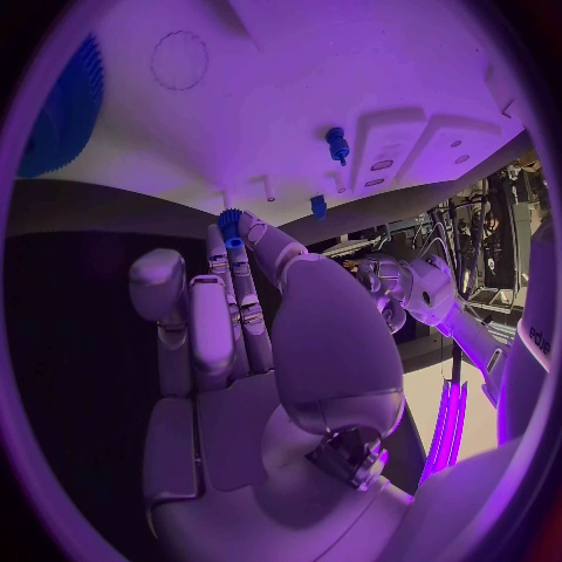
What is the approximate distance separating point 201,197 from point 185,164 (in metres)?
0.04

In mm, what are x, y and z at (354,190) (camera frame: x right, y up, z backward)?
(101, 94, -178)

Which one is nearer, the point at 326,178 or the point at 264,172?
the point at 264,172

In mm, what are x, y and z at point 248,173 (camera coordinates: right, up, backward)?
(-24, 73, -121)

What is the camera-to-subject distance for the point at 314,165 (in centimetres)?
12.9

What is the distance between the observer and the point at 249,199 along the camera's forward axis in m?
0.17

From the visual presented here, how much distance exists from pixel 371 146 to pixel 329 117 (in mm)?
46

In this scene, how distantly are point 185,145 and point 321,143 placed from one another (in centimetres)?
9.6

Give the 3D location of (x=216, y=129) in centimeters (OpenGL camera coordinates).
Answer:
(-3.5, 7.0, -7.1)

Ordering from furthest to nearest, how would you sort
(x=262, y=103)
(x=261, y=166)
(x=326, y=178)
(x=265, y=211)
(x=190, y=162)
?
(x=265, y=211), (x=326, y=178), (x=261, y=166), (x=190, y=162), (x=262, y=103)

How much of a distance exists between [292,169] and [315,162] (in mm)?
22

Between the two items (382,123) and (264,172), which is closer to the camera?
(382,123)

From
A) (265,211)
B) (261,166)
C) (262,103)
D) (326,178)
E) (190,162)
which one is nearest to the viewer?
(262,103)

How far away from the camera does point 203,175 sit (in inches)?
4.09

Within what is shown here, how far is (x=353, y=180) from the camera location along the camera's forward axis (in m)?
0.16

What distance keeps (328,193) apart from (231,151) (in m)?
0.14

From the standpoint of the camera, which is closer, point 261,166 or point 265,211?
point 261,166

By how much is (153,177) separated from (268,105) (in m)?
0.09

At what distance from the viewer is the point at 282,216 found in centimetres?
24.0

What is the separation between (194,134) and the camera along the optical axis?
0.07m

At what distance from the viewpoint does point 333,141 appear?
9.0 cm

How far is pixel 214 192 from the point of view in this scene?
0.13 metres

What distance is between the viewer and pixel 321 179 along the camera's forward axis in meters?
0.15
